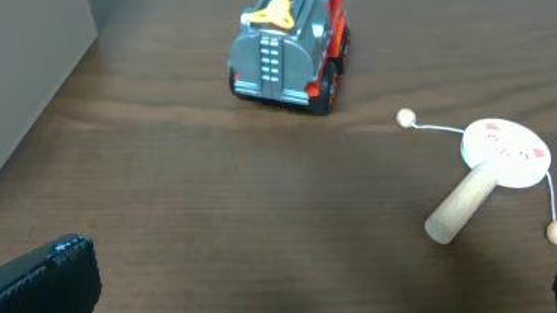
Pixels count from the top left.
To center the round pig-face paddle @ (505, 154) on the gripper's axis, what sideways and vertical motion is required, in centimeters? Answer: 10.1 centimeters right, 6.8 centimeters down
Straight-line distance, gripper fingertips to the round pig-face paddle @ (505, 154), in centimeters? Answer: about 20.4 centimeters
